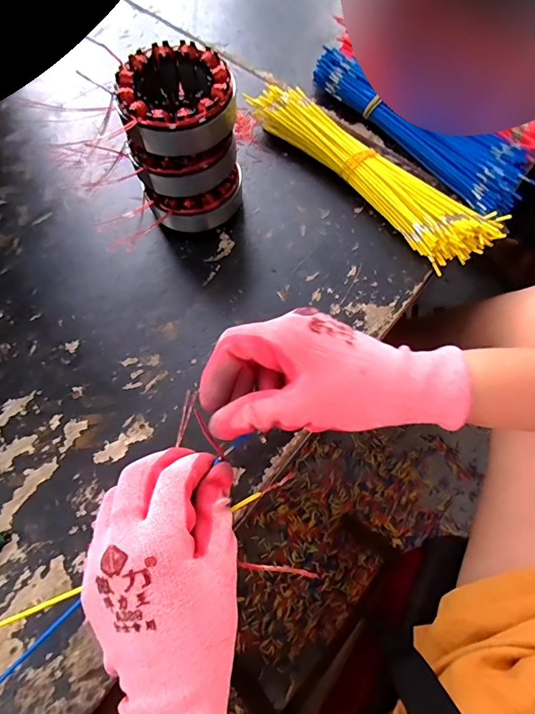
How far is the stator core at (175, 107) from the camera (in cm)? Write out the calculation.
Endpoints: (116, 98), (234, 98)
Actual size: about 8.9 cm
Size in the image = 234 - 116 = 118 px
Focal length: about 420 px
Depth = focal length * actual size / size in the image = 420 * 8.9 / 118 = 31.7 cm
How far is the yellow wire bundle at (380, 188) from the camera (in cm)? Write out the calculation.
Endpoints: (243, 96), (491, 246)
Actual size: about 27.8 cm
Size in the image = sqrt((491 - 243)^2 + (246 - 96)^2) = 290 px
Depth = focal length * actual size / size in the image = 420 * 27.8 / 290 = 40.3 cm
